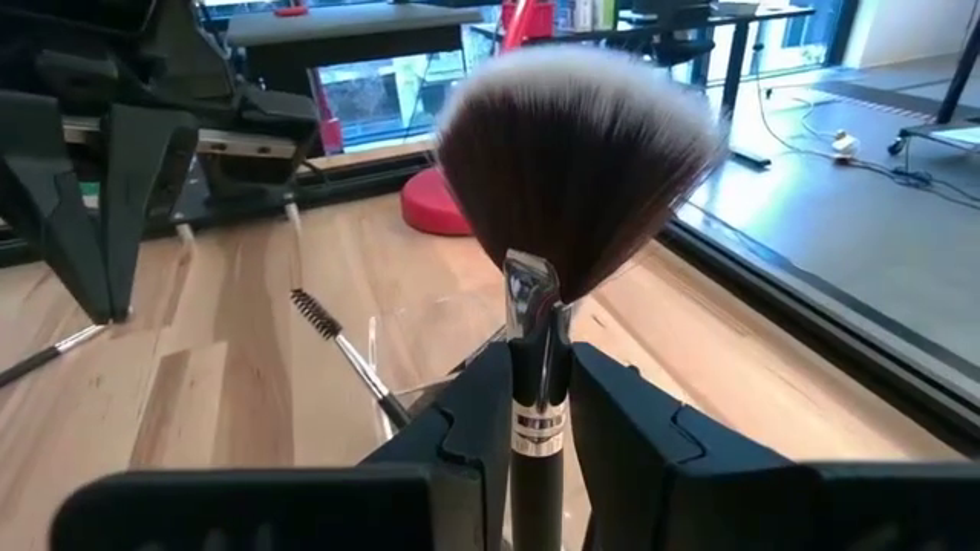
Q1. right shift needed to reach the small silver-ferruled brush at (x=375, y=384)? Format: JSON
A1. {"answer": false}

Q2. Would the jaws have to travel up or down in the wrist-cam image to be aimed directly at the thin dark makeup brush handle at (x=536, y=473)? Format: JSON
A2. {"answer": "down"}

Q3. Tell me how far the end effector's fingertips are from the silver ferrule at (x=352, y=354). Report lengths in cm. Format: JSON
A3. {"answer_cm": 11.0}

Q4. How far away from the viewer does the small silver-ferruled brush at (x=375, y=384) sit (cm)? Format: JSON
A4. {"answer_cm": 19.4}

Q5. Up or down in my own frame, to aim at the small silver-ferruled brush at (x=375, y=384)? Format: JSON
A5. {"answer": "down"}

